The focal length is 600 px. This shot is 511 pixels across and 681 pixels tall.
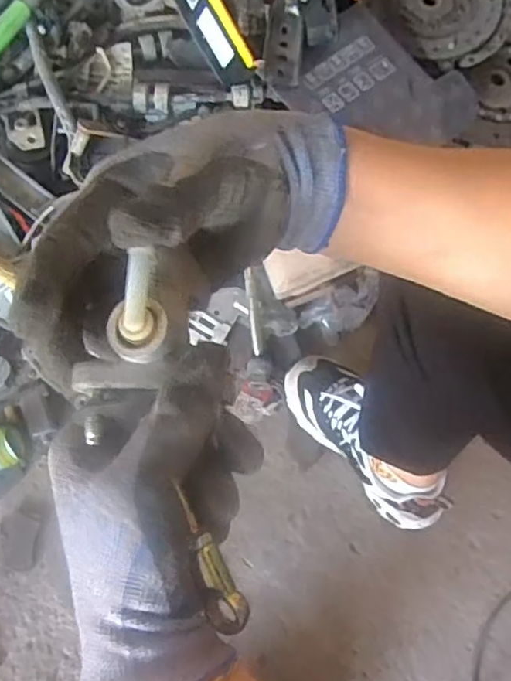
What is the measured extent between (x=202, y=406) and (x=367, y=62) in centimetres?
81.3

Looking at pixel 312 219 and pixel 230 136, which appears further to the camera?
pixel 312 219

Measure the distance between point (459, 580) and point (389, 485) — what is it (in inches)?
6.73

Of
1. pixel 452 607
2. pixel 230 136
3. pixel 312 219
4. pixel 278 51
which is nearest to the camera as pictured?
pixel 230 136

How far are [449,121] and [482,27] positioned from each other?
146mm

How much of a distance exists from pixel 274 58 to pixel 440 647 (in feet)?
2.629

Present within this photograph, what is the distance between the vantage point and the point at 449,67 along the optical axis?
95.1 centimetres

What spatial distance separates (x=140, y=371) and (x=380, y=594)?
2.129 ft

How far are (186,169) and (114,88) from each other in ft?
2.425

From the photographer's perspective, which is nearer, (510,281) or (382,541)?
(510,281)

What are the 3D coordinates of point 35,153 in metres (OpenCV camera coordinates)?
(-0.329, -0.273, 0.889)

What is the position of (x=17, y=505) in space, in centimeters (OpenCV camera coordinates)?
(-32.7, 22.8, 76.9)

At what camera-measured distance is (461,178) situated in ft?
1.033

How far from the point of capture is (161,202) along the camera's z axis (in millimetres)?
221

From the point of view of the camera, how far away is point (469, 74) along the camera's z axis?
0.971 metres

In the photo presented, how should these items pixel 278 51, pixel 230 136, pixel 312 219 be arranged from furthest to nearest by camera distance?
pixel 278 51 → pixel 312 219 → pixel 230 136

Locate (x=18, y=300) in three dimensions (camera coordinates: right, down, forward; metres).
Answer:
(-0.090, -0.015, 0.220)

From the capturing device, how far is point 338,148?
11.94 inches

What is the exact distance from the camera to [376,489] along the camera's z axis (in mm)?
751

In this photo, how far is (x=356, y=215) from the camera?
312 millimetres

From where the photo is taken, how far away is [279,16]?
2.906 ft

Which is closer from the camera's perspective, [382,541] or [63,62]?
[382,541]

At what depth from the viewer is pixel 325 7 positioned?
88.9 cm
